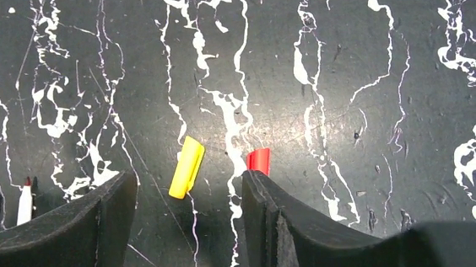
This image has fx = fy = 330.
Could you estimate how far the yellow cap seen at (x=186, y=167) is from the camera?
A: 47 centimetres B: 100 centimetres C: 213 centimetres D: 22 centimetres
D
